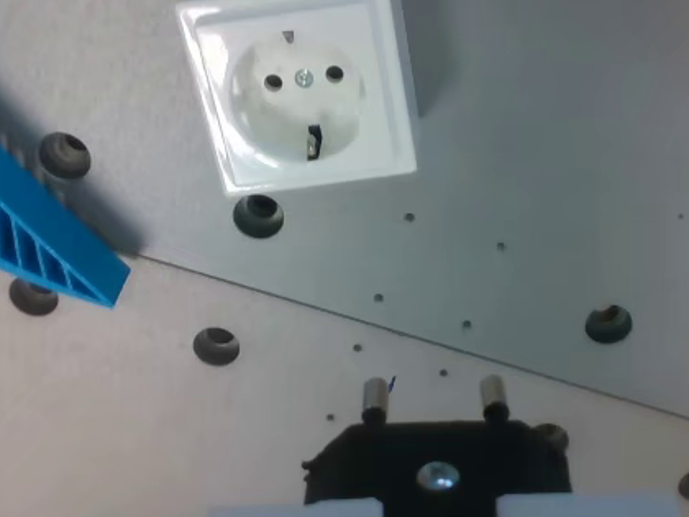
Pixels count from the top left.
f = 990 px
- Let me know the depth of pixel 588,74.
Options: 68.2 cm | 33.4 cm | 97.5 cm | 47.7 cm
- 33.4 cm
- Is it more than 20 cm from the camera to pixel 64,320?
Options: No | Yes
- Yes
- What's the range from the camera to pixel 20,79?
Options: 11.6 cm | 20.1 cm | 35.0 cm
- 35.0 cm
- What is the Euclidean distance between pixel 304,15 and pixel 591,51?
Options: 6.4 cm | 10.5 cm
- 10.5 cm
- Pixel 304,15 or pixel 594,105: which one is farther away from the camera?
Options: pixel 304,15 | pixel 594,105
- pixel 594,105
